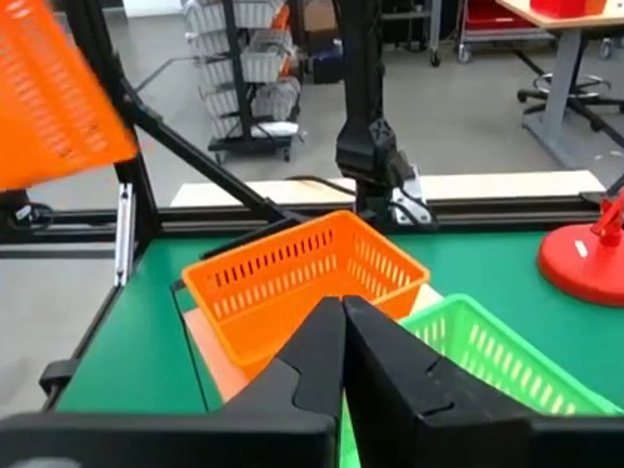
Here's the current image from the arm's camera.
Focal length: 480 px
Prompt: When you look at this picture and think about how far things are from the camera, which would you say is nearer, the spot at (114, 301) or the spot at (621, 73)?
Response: the spot at (114, 301)

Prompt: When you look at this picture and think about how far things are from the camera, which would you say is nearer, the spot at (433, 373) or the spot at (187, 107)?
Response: the spot at (433, 373)

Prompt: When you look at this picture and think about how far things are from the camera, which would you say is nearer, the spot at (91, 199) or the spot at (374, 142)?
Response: the spot at (374, 142)

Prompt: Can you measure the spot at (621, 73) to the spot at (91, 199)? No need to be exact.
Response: around 13 ft

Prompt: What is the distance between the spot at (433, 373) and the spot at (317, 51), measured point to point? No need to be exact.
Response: around 12 ft

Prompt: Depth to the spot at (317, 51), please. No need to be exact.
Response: around 12 ft

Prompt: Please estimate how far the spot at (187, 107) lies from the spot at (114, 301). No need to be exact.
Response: around 10 ft

